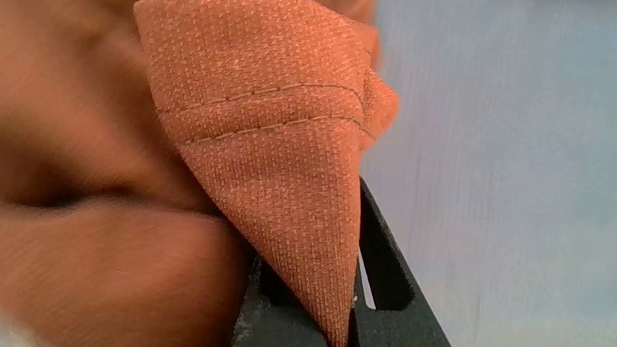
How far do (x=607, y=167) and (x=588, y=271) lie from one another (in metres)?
0.073

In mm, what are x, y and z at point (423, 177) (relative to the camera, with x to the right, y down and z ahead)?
(71, 2, 273)

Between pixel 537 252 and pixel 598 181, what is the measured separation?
0.064 meters

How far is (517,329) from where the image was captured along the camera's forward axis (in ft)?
0.972

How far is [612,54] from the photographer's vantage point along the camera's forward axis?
29.9cm

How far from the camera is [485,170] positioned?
0.285 m

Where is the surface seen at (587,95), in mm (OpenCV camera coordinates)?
(186, -52, 296)

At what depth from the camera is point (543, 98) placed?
0.290m

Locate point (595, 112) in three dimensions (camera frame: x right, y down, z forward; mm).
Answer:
(192, -41, 298)

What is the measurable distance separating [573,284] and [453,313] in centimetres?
8.8

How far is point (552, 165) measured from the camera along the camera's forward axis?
11.59 inches

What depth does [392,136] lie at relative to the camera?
0.264m

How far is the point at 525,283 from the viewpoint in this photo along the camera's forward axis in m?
0.298

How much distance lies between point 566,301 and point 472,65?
175 millimetres

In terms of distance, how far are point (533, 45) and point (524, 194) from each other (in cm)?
9.9

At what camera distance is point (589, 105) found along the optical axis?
0.973 feet

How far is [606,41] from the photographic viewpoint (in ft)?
0.978

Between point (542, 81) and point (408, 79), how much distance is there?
0.316ft
